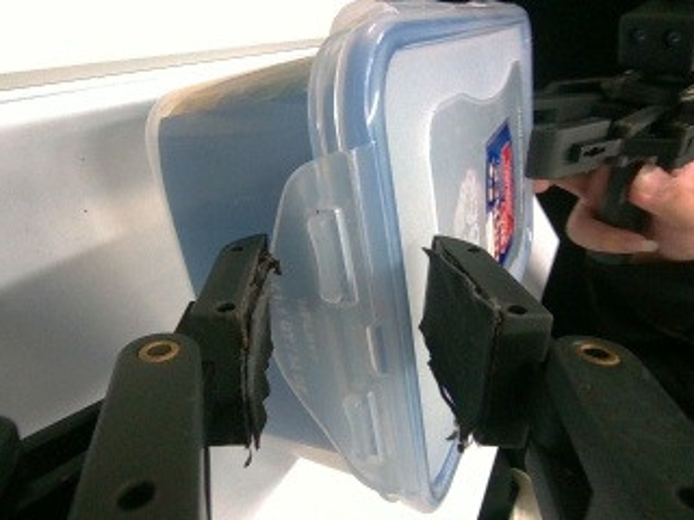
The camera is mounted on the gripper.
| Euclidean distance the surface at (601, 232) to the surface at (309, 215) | 25.2 cm. |
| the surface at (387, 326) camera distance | 9.7 cm. |
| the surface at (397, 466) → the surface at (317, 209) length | 6.0 cm. |
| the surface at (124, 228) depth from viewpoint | 15.1 cm. |
